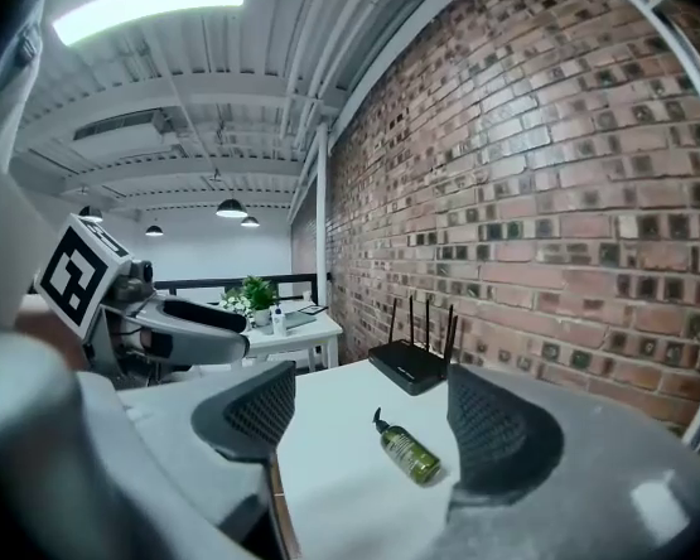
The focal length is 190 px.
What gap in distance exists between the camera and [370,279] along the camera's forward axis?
3.916 feet

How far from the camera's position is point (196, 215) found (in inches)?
161.87

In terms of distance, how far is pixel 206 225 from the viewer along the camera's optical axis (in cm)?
427.1

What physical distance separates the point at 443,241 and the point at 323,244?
128.6cm

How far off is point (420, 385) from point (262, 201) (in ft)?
17.482

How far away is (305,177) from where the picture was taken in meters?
3.082

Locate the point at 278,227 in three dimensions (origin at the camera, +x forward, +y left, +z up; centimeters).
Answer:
(507.6, 201.3, 143.2)

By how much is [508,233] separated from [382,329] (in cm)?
82.8

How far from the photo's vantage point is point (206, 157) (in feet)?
7.582

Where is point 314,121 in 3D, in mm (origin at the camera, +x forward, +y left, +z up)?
(1715, 427, 1728)

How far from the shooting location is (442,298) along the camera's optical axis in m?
0.660

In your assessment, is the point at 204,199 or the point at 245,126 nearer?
the point at 245,126

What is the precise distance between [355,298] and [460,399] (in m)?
1.376

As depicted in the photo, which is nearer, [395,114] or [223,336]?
[223,336]

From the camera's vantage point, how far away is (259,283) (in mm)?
1015

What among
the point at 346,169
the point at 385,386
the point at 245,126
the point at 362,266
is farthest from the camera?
the point at 245,126

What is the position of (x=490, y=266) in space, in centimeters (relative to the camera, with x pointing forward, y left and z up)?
(47.3, -40.8, 3.5)

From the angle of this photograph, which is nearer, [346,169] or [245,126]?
[346,169]

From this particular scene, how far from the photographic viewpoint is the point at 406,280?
2.806 feet

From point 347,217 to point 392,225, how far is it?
2.203ft

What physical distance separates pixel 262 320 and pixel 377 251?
767 millimetres

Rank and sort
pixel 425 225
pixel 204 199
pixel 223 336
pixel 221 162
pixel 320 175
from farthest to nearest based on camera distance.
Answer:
pixel 204 199 → pixel 221 162 → pixel 320 175 → pixel 425 225 → pixel 223 336

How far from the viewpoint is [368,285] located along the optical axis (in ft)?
4.002
